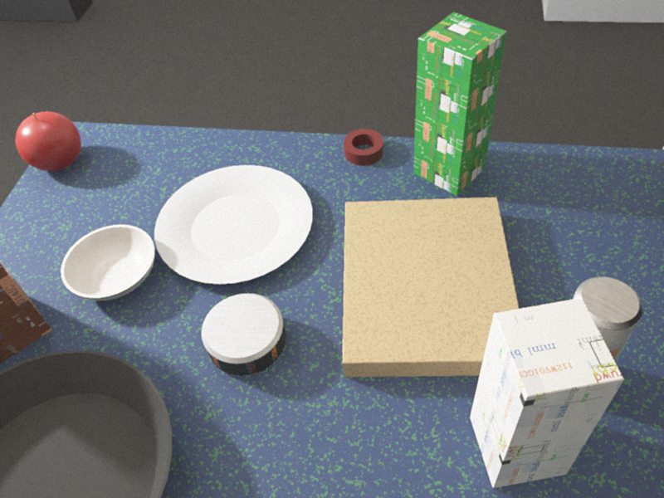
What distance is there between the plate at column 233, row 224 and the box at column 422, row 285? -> about 257 mm
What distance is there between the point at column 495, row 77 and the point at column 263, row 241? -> about 329 mm
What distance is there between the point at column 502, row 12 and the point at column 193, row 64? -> about 1130 mm
